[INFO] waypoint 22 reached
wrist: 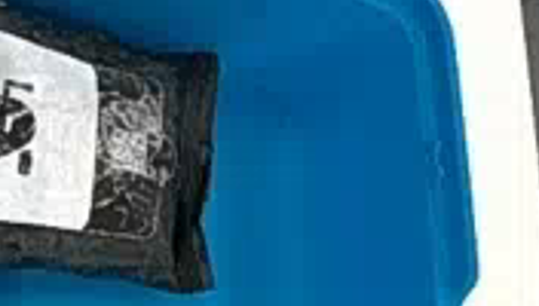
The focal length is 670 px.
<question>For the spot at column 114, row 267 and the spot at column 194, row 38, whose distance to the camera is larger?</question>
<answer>the spot at column 194, row 38</answer>
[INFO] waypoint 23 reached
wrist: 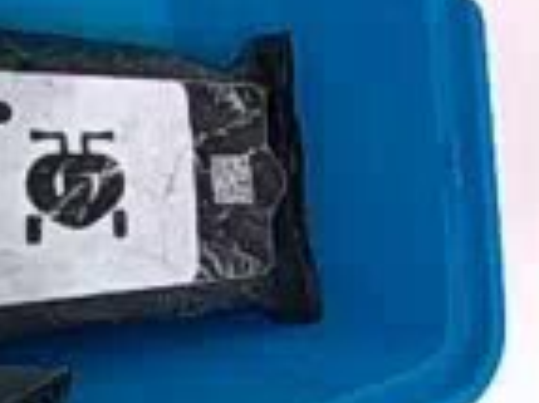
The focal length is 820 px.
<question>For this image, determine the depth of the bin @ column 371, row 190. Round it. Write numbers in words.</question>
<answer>twenty-five centimetres</answer>
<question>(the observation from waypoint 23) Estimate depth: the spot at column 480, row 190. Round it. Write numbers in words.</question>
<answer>twenty-four centimetres</answer>
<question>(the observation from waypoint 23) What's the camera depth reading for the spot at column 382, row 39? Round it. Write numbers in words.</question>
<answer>twenty-five centimetres</answer>
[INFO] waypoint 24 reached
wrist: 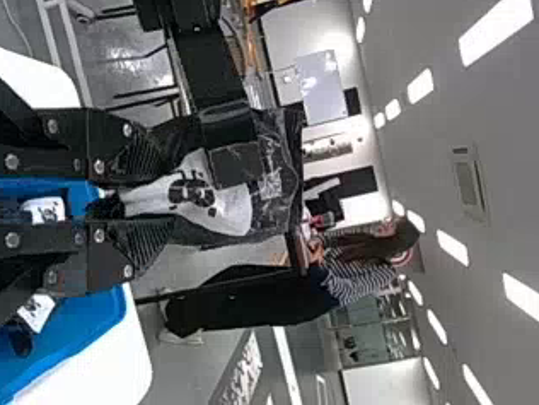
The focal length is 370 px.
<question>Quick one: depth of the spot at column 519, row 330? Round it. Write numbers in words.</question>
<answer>three hundred seventy centimetres</answer>
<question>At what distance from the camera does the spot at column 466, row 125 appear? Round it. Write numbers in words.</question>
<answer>three hundred ninety-four centimetres</answer>
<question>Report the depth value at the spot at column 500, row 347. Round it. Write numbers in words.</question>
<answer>four hundred nineteen centimetres</answer>
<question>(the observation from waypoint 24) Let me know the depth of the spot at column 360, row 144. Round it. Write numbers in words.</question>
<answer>seven hundred twenty-one centimetres</answer>
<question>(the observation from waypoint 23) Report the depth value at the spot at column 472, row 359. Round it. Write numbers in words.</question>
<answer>twenty-four centimetres</answer>
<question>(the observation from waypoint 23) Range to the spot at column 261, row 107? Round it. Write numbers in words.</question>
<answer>twenty-six centimetres</answer>
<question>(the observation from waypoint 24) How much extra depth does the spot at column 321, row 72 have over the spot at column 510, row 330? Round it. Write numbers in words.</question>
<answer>three hundred three centimetres</answer>
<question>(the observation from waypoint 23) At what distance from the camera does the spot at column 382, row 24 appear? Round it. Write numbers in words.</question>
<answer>twenty-four centimetres</answer>
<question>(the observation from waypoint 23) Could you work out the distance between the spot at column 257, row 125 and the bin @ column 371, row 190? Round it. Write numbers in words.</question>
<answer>four centimetres</answer>
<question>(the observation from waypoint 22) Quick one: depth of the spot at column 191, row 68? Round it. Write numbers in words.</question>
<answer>twenty-five centimetres</answer>
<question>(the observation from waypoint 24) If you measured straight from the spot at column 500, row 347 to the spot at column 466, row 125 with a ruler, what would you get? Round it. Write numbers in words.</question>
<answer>two hundred sixty-two centimetres</answer>
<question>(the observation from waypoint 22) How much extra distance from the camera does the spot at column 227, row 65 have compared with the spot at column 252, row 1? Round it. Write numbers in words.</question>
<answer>four centimetres</answer>
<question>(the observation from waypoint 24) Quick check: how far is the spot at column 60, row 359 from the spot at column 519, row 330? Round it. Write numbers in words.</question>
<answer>four hundred forty-eight centimetres</answer>
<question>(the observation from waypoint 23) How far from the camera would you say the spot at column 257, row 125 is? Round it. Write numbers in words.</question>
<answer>twenty-six centimetres</answer>
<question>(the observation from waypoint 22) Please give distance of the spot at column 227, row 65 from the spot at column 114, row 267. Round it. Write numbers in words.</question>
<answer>ten centimetres</answer>
